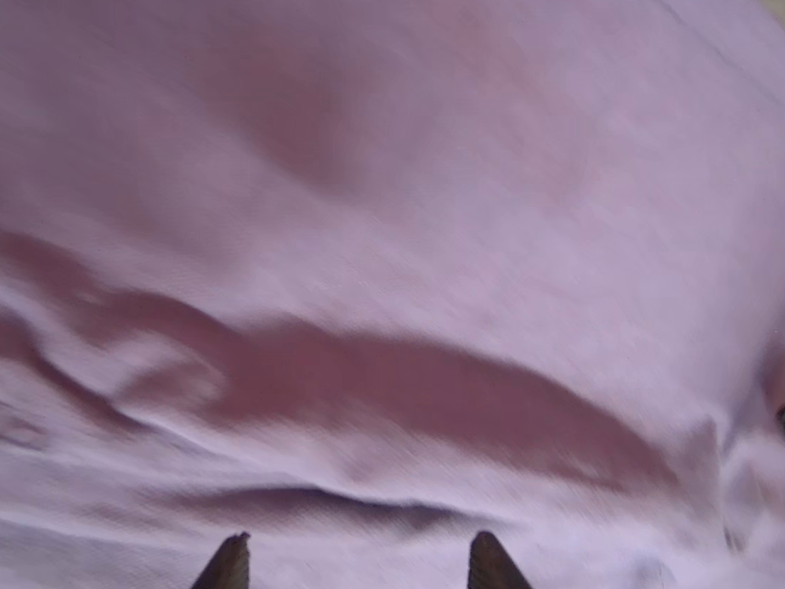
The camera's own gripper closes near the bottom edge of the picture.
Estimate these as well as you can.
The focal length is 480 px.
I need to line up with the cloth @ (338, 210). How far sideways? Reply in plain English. Close to 0.005 meters left.
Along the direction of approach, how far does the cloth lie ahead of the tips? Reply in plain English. Something like 0.090 meters.
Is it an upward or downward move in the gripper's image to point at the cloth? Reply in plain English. Go up to aim at the cloth.
